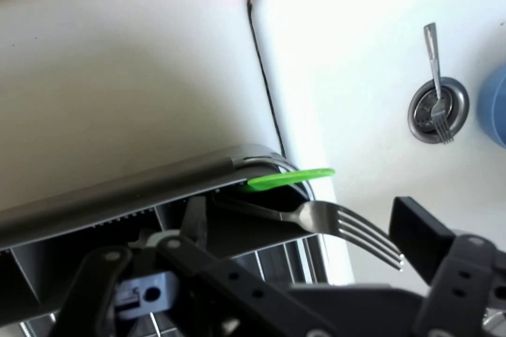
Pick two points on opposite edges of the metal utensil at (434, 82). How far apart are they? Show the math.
Real size: about 20.5 cm
Opposite edges: (426, 25), (444, 142)
Size in pixels = sqrt((444 - 426)^2 + (142 - 25)^2) = 118 px
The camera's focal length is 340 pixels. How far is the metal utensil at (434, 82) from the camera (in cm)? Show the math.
Distance = focal length * real size / size in pixels = 340 * 20.5 / 118 = 59.1 cm
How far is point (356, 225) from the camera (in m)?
0.206
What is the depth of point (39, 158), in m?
0.354
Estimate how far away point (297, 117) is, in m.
0.359
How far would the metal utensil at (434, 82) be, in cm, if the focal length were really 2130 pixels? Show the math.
Distance = focal length * real size / size in pixels = 2130 * 20.5 / 118 = 370.0 cm
